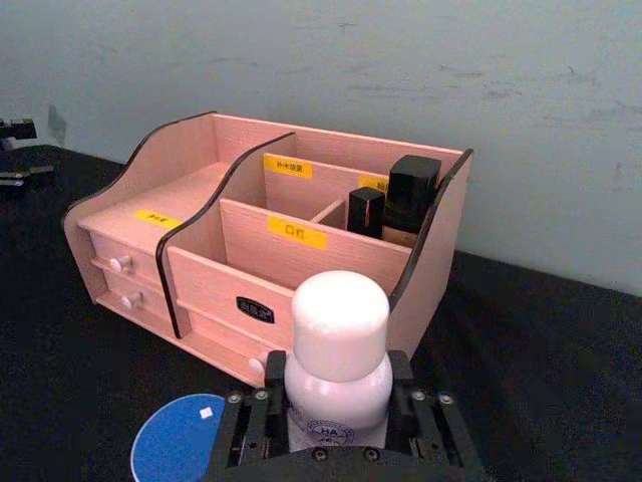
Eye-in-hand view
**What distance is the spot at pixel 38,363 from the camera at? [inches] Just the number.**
12.0

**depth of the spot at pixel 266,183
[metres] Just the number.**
0.359

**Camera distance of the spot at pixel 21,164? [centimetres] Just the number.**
69.9

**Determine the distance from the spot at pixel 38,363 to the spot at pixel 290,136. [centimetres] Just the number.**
28.2

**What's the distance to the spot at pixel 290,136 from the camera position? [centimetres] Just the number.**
37.4

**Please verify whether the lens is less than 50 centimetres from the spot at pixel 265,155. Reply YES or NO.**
YES

